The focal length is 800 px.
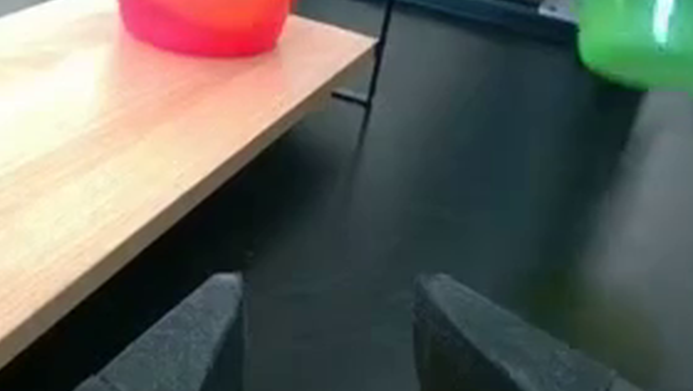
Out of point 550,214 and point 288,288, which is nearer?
point 288,288

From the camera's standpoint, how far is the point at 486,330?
89mm

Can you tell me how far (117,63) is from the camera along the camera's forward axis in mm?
442

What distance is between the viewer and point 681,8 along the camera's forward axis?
1.190 ft

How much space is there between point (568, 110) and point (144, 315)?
1.233ft

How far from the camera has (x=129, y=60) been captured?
0.447m

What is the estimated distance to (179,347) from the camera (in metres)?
0.080

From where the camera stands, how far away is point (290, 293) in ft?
1.209

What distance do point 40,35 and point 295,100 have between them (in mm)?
160

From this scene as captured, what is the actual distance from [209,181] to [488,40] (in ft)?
1.367

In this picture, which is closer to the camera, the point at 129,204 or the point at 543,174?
the point at 129,204

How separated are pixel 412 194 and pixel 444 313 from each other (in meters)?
0.370

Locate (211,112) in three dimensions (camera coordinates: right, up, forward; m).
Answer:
(-0.071, 0.043, 0.411)

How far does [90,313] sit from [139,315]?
2.1cm

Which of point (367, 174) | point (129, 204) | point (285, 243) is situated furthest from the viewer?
point (367, 174)

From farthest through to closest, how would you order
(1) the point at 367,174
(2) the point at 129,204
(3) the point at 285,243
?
1. (1) the point at 367,174
2. (3) the point at 285,243
3. (2) the point at 129,204

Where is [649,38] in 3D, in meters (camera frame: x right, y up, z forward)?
(0.134, 0.071, 0.371)

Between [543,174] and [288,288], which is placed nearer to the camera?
[288,288]

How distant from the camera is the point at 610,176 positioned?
20.45 inches

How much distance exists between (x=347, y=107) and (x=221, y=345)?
1.551ft

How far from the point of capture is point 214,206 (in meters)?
0.421

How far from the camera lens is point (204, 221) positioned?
408mm

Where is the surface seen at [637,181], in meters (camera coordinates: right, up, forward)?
(0.178, 0.009, 0.519)
